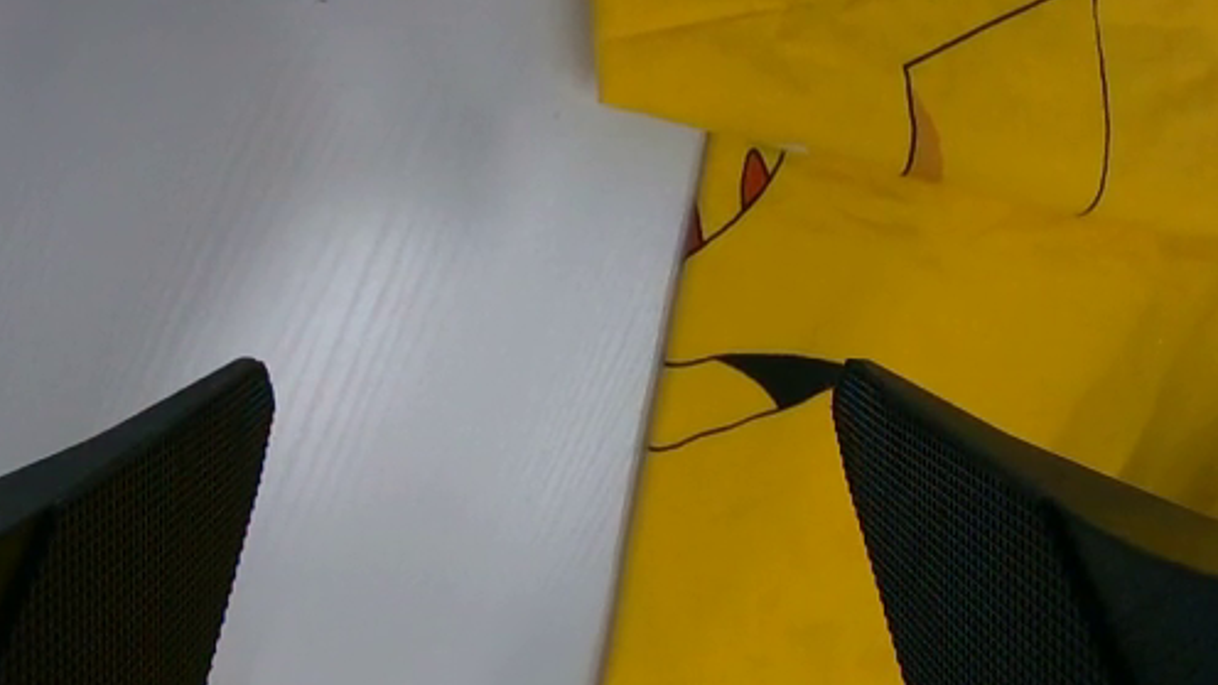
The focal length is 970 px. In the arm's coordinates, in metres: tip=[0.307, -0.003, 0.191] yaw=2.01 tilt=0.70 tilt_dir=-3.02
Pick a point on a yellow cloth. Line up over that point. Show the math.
Yellow cloth: pixel (1079, 20)
Where the gripper would land: (416, 209)
Error right in the image: about 0.240 m
Error up in the image: about 0.062 m
Image right, in the arm's axes = (cos(yaw), sin(yaw)) = (cos(2.01), sin(2.01)) = (-0.425, 0.905)
Image up, in the arm's axes = (-sin(yaw), cos(yaw)) = (-0.905, -0.425)
Move = error right * image right + error up * image up = 0.240 * (-0.425, 0.905) + 0.062 * (-0.905, -0.425) = (-0.158, 0.191) m
Goal = tip + move = (0.307, -0.003) + (-0.158, 0.191) = (0.149, 0.188) m
Length of the move = sqrt((-0.158)^2 + 0.191^2) = 0.248 m
Lined up before moving (within 0.02 m)? 0.248 >= 0.02, so no
